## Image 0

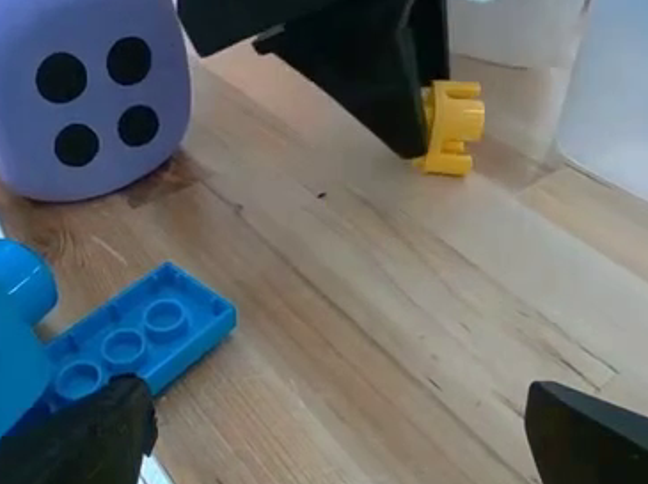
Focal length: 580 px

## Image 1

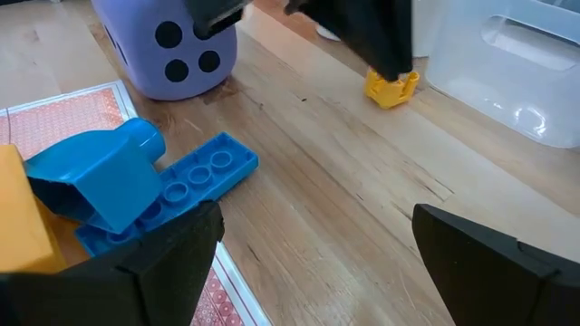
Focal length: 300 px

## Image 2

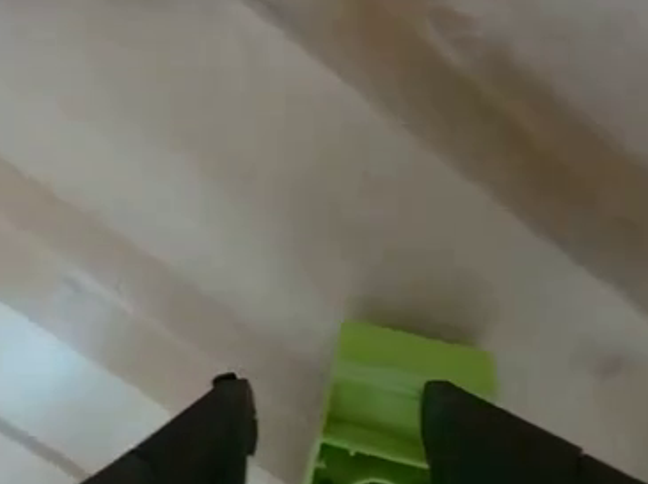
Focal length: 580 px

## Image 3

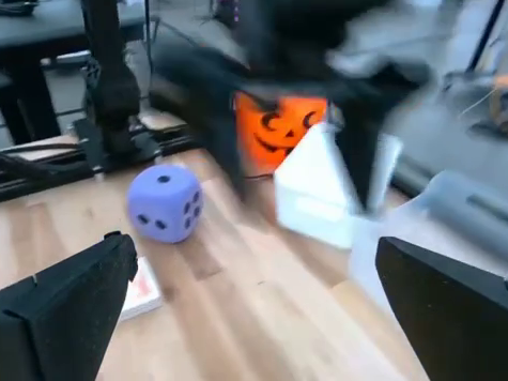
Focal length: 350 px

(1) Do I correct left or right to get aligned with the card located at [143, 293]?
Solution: left
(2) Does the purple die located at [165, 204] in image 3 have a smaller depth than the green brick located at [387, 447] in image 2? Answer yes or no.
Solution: no
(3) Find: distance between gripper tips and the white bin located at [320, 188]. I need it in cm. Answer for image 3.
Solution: 35.1 cm
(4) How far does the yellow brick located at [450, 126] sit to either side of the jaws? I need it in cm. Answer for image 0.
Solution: right: 5.4 cm
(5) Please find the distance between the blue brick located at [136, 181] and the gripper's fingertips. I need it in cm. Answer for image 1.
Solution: 8.6 cm
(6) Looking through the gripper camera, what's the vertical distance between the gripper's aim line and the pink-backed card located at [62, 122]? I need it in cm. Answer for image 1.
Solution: up: 1.5 cm
